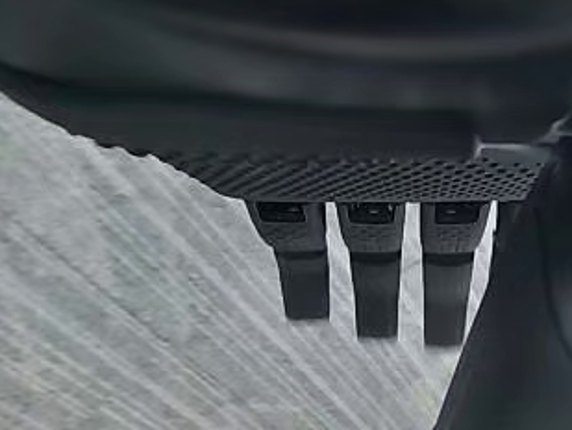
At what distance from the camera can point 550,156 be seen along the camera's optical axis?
0.07m

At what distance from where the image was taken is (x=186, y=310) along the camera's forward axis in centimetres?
76.9

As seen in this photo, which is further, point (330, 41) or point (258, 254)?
point (258, 254)

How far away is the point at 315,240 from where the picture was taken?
15.5 centimetres

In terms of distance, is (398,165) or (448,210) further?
(448,210)

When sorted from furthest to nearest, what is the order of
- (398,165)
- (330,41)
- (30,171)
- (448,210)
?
(30,171)
(448,210)
(398,165)
(330,41)

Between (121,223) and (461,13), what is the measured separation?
0.69 metres

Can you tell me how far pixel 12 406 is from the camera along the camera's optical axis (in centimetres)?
70.6

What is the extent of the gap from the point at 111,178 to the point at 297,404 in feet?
1.47

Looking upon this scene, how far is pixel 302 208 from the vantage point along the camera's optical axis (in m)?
0.14

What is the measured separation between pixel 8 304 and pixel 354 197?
654mm

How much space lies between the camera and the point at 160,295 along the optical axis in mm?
750

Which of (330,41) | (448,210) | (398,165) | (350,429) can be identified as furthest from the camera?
(350,429)

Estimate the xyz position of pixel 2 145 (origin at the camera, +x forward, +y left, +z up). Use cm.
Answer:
(64.5, 26.4, 6.1)

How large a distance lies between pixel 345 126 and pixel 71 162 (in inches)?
25.55

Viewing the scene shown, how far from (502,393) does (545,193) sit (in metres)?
0.03

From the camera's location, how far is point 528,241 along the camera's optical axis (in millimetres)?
64

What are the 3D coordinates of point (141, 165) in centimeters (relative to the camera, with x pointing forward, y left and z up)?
(69.7, 15.3, 5.0)

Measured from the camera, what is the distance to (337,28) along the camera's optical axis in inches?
2.09

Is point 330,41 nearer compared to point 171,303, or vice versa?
point 330,41

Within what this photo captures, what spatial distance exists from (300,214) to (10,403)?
0.68 m

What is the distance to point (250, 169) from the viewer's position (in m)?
0.10

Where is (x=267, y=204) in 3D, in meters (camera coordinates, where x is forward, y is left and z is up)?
(0.133, 0.004, 0.002)
